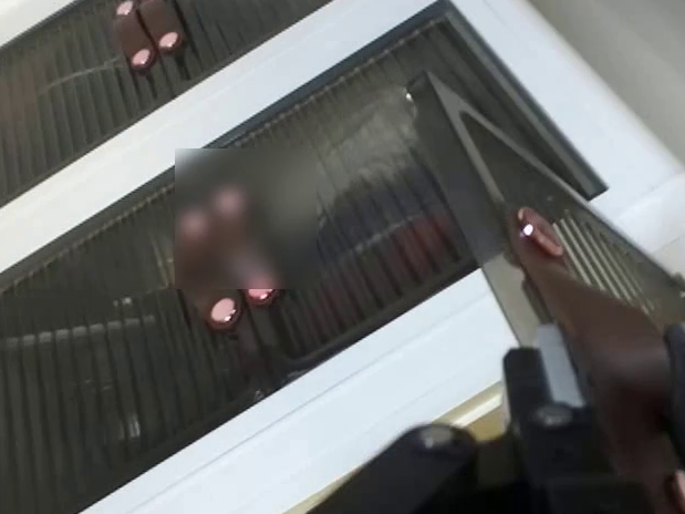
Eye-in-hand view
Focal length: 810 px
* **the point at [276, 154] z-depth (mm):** 558
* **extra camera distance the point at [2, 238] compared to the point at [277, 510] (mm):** 212
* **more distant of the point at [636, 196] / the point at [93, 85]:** point at [93, 85]
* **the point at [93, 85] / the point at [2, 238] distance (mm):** 156
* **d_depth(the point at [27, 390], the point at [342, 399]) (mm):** 99
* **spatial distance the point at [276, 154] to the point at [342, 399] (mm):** 203
